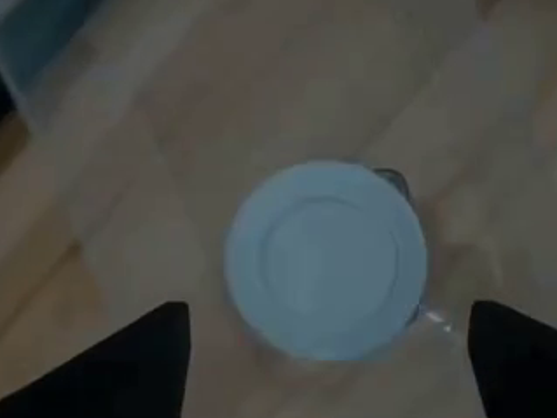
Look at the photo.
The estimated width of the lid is 1.8 inches.
